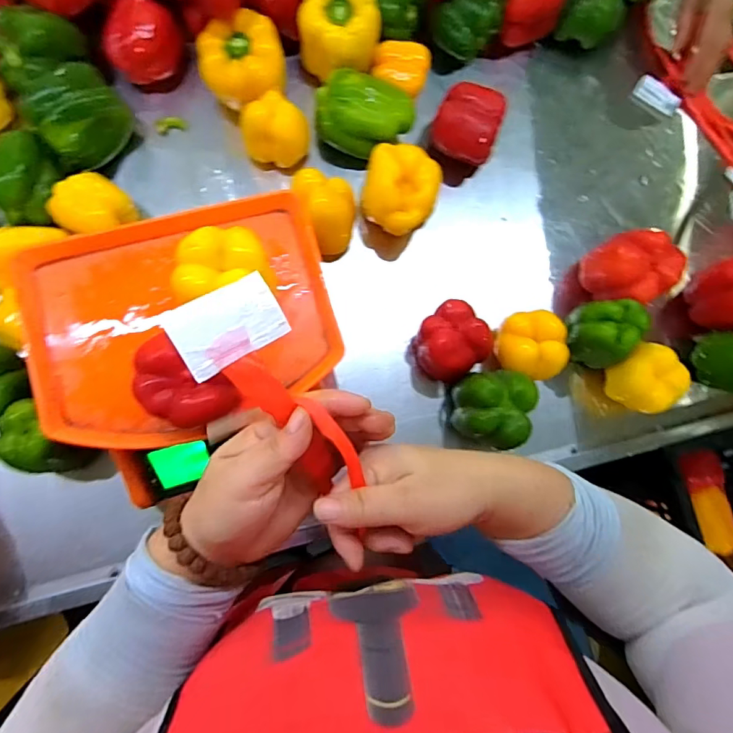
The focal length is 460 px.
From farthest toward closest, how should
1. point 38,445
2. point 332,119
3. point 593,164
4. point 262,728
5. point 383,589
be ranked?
point 593,164 > point 332,119 > point 38,445 > point 383,589 > point 262,728

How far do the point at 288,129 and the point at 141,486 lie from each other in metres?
0.447

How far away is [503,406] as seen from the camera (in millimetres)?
502

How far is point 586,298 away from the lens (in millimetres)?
627

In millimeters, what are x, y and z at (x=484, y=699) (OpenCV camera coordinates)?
(60, 169, 234)

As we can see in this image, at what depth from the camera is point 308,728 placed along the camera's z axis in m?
0.225

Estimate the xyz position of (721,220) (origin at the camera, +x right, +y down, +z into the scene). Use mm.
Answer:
(541, -222, 703)

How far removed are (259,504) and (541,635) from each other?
0.182 m

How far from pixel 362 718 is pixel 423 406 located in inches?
17.49

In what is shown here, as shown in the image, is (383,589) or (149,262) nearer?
(383,589)

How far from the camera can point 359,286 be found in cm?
68.1

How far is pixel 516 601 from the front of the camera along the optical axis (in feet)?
0.986

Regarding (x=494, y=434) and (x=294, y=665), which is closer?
(x=294, y=665)

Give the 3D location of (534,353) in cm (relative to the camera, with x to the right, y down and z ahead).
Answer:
(19.7, -1.5, 53.9)

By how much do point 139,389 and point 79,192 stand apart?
0.922 ft

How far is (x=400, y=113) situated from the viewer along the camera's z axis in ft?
1.872

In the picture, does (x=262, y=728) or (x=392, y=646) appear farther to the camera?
(x=392, y=646)

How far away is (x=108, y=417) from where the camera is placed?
0.437 meters

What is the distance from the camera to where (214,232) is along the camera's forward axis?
0.398 meters

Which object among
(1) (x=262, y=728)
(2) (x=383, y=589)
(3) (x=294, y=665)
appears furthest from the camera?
(2) (x=383, y=589)

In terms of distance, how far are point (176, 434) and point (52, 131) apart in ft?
1.238

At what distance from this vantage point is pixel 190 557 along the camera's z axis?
0.901 feet

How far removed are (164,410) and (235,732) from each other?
0.772 feet
